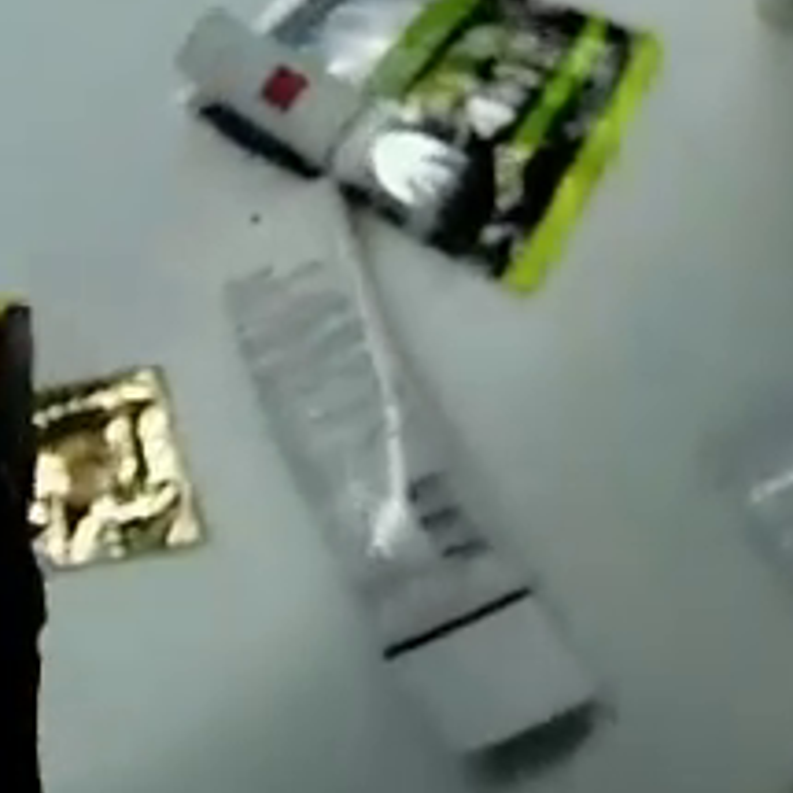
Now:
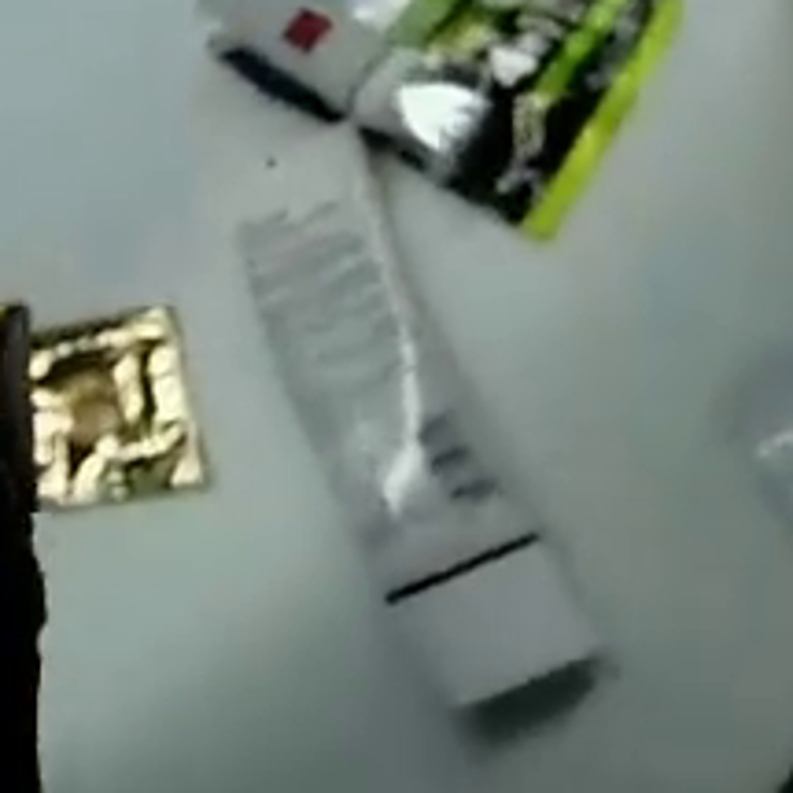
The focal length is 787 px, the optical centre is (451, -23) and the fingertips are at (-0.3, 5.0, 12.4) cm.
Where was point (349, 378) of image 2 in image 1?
[339, 439]
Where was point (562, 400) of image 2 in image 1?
[549, 447]
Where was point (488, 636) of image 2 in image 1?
[487, 686]
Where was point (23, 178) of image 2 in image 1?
[9, 236]
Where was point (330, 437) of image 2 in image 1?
[323, 495]
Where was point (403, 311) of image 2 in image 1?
[388, 371]
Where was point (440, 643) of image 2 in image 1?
[440, 694]
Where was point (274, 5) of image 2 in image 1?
[251, 63]
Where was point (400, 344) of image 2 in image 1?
[385, 407]
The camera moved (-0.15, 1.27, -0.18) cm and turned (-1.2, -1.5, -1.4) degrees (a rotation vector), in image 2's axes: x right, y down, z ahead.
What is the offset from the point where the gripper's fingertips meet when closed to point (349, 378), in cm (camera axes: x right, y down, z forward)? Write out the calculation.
Same point in image 1: (339, 439)
Lens distortion: too large to triangulate
Depth: about 18.5 cm
Right of the camera: about -2.7 cm
Down from the camera: about 10.5 cm
From the fingertips = (right, down, depth) - fingertips = (-2.7, 10.5, 18.5) - (-0.3, 5.0, 12.4) = (-2.4, 5.5, 6.1) cm
Would the fingertips close on that exact spot? no
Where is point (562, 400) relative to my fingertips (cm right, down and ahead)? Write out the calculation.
Same point in image 1: (549, 447)
Lens distortion: too large to triangulate
Depth: about 19.8 cm
Right of the camera: about 3.1 cm
Down from the camera: about 12.0 cm
From the fingertips = (right, down, depth) - fingertips = (3.1, 12.0, 19.8) - (-0.3, 5.0, 12.4) = (3.4, 7.0, 7.4) cm
Would the fingertips close on that exact spot? no
